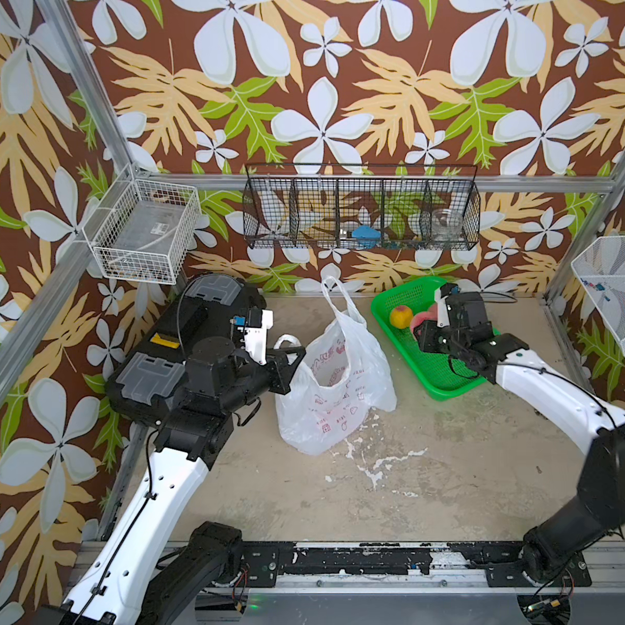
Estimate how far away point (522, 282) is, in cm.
123.8
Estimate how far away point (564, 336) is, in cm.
119.3
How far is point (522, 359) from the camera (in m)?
0.594
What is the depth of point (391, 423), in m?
0.953
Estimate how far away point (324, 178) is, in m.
0.936
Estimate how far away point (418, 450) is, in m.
0.912
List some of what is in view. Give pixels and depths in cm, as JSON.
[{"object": "blue object in basket", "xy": [366, 236], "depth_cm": 96.6}, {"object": "black wire basket", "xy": [315, 206], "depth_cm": 98.7}, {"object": "black base rail", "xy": [500, 563], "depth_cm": 75.5}, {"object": "black toolbox", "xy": [213, 303], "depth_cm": 96.9}]
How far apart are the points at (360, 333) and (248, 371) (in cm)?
32.2
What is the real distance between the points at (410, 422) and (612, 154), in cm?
81.3
